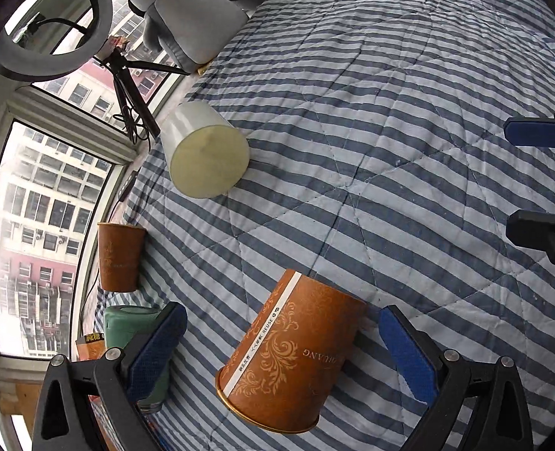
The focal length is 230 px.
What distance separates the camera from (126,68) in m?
0.255

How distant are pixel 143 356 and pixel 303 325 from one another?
76 millimetres

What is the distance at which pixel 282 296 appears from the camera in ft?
0.396

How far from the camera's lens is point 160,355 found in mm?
77

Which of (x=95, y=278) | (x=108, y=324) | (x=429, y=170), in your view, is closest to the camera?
(x=429, y=170)

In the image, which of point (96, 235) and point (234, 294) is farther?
point (96, 235)

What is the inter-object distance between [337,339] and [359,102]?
190mm

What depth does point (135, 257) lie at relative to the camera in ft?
0.832

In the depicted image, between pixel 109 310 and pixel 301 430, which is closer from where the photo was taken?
pixel 301 430

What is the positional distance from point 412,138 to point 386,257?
0.312 ft

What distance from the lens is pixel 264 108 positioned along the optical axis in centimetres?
22.8

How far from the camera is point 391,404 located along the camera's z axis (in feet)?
0.358

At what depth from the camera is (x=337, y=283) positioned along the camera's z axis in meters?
0.153

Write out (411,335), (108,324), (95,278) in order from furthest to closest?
(95,278) > (108,324) > (411,335)

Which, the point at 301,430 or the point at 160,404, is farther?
the point at 160,404

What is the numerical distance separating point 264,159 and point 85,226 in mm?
492

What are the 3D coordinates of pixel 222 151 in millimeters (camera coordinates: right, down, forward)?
(-46, -62, 185)

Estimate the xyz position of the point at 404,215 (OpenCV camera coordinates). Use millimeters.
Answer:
(87, -8, 142)

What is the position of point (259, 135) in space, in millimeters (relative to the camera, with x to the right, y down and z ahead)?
(-18, -89, 220)

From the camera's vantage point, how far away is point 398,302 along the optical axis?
0.428 ft

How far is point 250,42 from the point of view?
0.958 feet

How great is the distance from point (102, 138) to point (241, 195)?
1.187ft

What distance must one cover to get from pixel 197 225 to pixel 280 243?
101 millimetres
